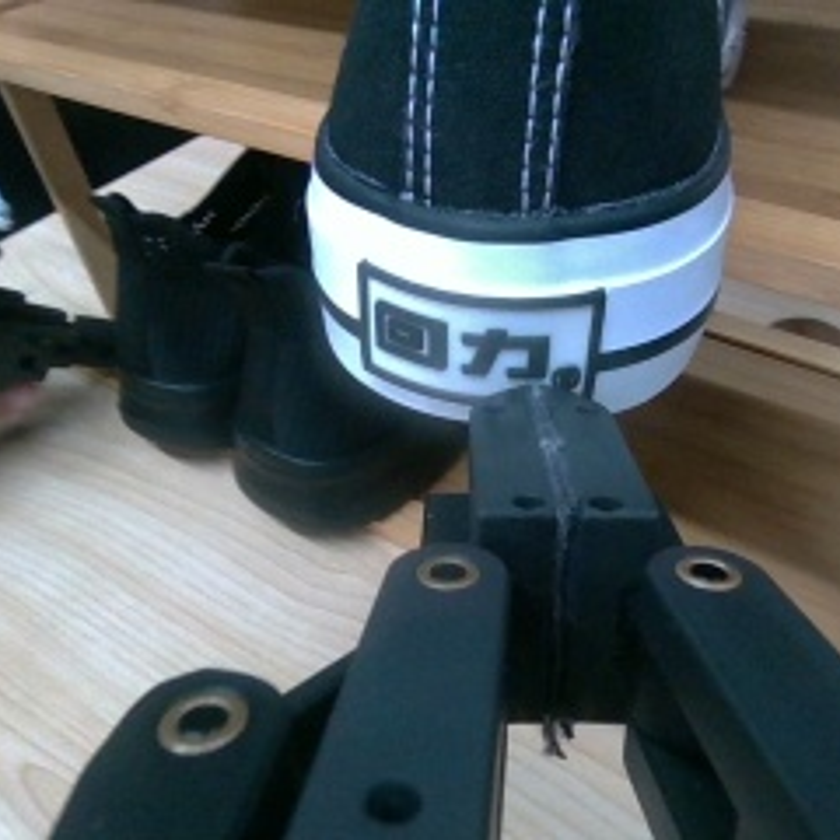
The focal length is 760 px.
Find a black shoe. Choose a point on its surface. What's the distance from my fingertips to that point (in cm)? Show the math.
Where the fingertips would meet: pixel (517, 463), depth ≈ 11.2 cm
Black shoe: pixel (523, 187), depth ≈ 12.7 cm
Forward = object depth − fingertip depth = 12.7 − 11.2 = 1.5 cm
Right of the fingertips ≈ 0.2 cm
Down from the fingertips ≈ -4.5 cm
Distance = √(forward² + right² + down²) = √(1.5² + 0.2² + (-4.5)²) = 4.7 cm
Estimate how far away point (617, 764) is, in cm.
27.1
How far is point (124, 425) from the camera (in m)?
0.413
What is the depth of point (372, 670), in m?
0.060
